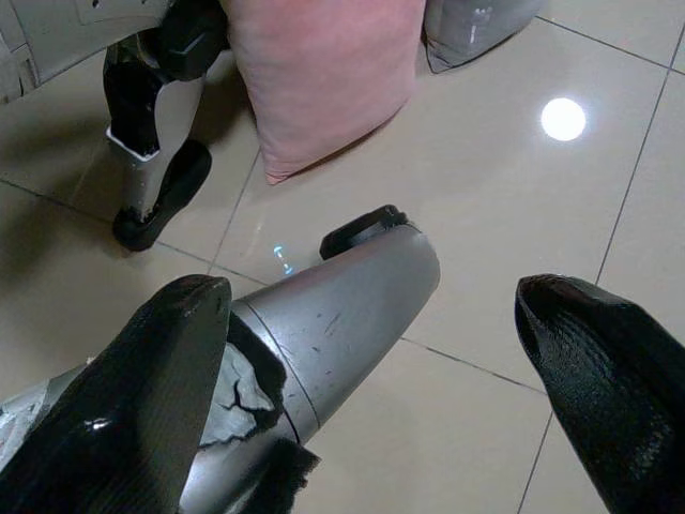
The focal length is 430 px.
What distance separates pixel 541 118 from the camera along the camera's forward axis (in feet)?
2.22

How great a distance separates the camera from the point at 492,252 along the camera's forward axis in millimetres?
659

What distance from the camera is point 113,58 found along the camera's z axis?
1.303 ft

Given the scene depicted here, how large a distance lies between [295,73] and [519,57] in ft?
1.40

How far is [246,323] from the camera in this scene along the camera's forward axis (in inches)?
6.85

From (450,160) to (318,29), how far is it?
33.1cm

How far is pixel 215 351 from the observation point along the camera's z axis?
9.6 centimetres

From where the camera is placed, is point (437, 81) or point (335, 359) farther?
point (437, 81)

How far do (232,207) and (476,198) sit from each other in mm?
370

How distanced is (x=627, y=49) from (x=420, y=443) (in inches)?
27.36

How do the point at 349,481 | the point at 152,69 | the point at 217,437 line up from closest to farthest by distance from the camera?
the point at 217,437, the point at 152,69, the point at 349,481

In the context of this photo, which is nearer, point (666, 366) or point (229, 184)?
point (666, 366)

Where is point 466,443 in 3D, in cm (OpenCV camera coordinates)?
(18.5, 28.0, 64.3)

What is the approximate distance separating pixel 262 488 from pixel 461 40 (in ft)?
2.16

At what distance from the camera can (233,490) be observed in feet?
0.48

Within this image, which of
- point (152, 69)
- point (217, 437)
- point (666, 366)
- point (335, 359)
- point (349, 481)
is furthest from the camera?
point (349, 481)

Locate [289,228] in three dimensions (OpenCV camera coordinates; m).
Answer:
(-0.077, -0.037, 0.656)

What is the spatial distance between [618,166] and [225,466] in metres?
0.74

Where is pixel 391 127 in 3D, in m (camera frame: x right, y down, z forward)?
(0.077, -0.192, 0.666)

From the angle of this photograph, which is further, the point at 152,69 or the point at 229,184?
the point at 229,184

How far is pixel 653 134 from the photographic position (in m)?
0.68

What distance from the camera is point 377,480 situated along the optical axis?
0.63 meters

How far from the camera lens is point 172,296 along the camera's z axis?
82mm
